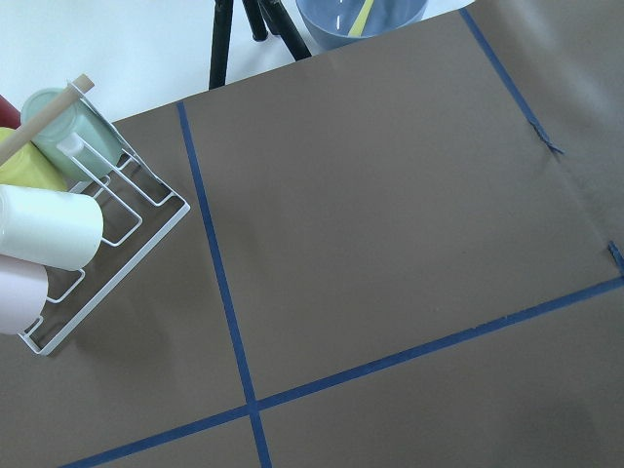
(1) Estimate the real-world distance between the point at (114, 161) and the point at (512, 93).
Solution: Approximately 46.5 centimetres
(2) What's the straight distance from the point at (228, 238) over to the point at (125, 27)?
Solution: Approximately 52.1 centimetres
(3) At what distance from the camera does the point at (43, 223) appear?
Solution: Approximately 39.3 centimetres
